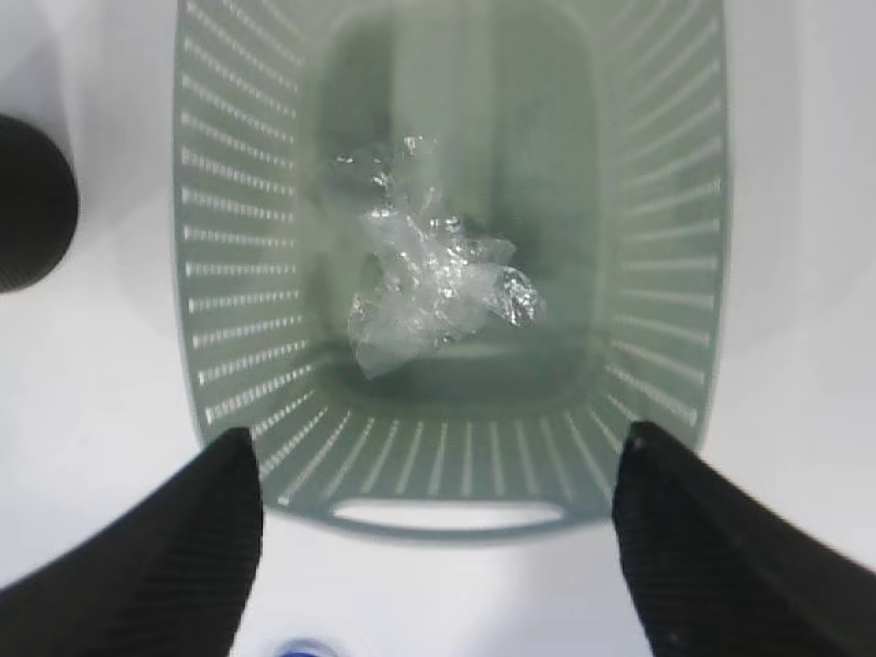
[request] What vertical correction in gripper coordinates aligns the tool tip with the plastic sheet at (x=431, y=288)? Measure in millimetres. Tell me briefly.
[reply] Move the gripper 36 millimetres down.
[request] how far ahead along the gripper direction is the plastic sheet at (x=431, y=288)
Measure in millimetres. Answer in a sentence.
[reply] Only counting the approach direction, the plastic sheet at (x=431, y=288) is forward of the fingertip plane by 156 millimetres.
